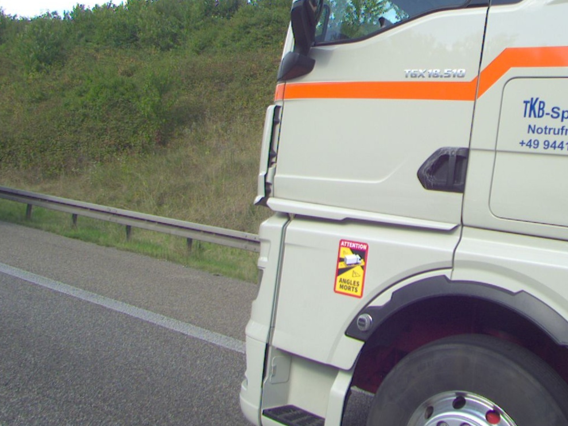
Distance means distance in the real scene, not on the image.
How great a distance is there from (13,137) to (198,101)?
7199 millimetres

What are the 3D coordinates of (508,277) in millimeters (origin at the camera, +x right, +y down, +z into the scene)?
(909, 252, 2187)

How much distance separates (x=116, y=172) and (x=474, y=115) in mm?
19636

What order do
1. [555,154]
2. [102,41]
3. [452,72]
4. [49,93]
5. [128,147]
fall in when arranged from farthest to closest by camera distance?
1. [102,41]
2. [49,93]
3. [128,147]
4. [452,72]
5. [555,154]

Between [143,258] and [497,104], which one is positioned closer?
[497,104]

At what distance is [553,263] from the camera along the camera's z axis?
2.09 m

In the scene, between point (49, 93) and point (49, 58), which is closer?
point (49, 93)

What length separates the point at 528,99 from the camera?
2.18 m

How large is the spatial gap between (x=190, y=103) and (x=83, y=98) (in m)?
4.37

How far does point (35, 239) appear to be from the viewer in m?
12.1

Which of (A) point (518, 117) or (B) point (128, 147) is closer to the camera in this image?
(A) point (518, 117)

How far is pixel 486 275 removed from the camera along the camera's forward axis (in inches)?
88.0

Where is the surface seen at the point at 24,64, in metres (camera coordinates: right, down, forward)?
(-15.99, -9.03, 38.55)

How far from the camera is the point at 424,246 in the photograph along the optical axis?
96.3 inches

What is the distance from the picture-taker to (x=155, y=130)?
22725 millimetres

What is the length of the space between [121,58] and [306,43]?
3587 cm

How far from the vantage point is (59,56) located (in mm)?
38640

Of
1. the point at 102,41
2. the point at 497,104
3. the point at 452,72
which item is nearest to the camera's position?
the point at 497,104

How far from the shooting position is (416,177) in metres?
2.50

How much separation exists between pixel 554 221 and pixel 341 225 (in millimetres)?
1027

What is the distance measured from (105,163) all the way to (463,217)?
70.6 feet

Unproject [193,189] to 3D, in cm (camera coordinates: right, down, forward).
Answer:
(-279, -72, 1862)

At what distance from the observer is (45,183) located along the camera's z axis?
22322mm
